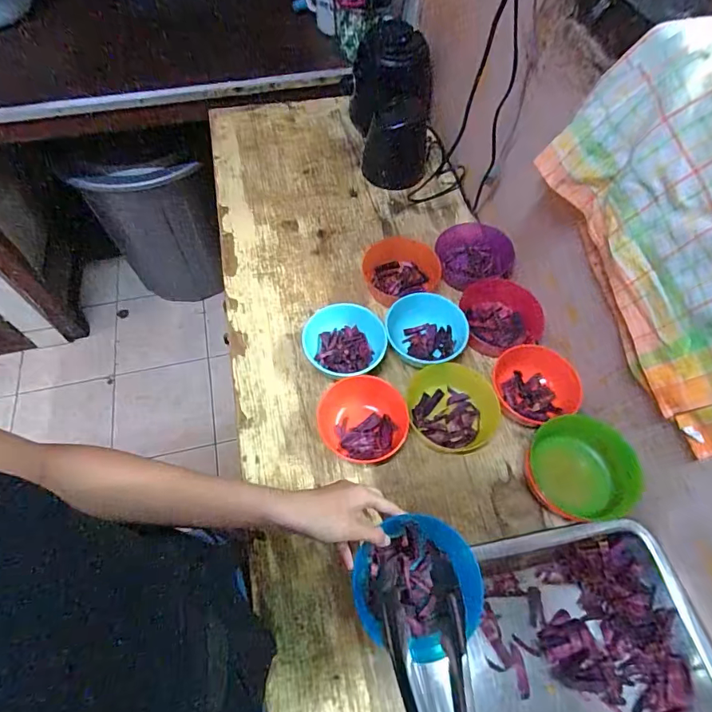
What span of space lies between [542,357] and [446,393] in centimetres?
13.7

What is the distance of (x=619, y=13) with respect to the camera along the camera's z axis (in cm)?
45.4

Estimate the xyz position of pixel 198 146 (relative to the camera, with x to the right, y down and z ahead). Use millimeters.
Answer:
(-347, -461, 977)

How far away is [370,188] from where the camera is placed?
0.810 meters

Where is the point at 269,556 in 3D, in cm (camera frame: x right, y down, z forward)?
(-10.0, 22.9, 53.1)

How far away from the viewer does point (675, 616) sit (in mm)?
490

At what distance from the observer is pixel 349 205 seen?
79.7 cm

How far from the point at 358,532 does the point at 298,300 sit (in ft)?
1.264

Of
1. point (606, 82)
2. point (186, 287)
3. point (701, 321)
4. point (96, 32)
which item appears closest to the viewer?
point (701, 321)

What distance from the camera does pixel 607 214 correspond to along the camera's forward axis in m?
0.451

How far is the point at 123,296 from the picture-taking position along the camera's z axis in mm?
1464

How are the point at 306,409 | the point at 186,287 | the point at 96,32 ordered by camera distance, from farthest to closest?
the point at 186,287 → the point at 96,32 → the point at 306,409

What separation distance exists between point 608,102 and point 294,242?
0.470 metres

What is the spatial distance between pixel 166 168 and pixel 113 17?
0.951 feet

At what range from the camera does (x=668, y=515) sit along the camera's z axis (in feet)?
1.615

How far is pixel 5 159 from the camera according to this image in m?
0.896

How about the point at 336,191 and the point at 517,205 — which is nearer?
the point at 517,205

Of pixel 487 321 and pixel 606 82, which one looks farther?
pixel 487 321

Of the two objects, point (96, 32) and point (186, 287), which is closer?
point (96, 32)

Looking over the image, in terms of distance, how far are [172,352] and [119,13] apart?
0.887 metres

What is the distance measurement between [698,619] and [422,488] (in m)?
0.293

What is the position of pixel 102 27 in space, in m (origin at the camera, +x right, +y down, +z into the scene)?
(-0.517, -0.669, 0.890)

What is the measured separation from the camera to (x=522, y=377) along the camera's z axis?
63.1 centimetres
